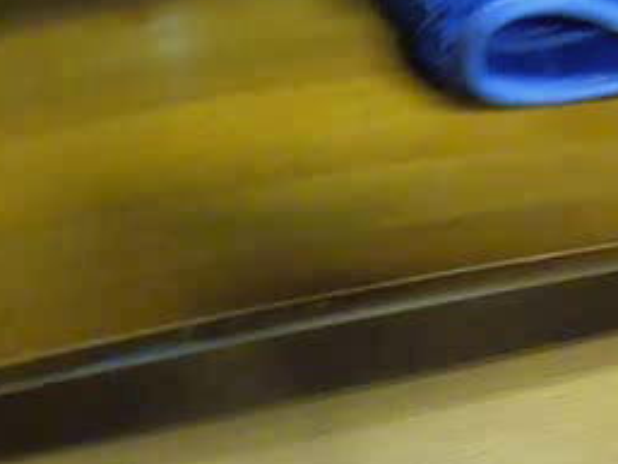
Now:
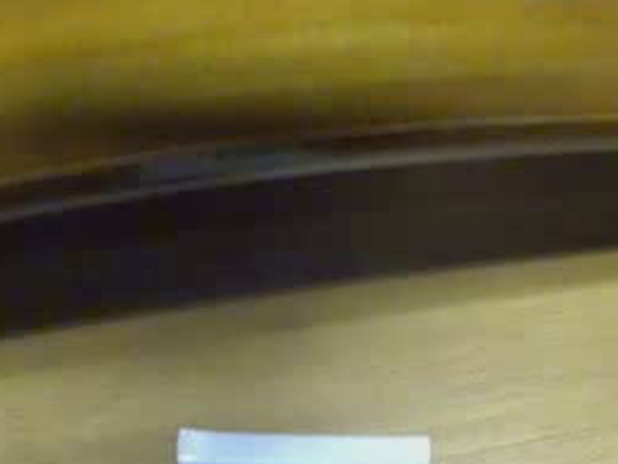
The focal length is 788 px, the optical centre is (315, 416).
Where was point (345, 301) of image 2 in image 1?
[374, 403]
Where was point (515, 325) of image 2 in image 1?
[538, 416]
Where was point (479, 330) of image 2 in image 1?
[504, 423]
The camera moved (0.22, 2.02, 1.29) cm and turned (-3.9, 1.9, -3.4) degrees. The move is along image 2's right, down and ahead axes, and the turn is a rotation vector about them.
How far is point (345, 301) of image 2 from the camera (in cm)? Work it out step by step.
Same point in image 1: (374, 403)
Lens distortion: too large to triangulate
Depth ≈ 25.0 cm
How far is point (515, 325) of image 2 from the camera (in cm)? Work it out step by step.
Same point in image 1: (538, 416)
Lens distortion: too large to triangulate
Depth ≈ 25.2 cm
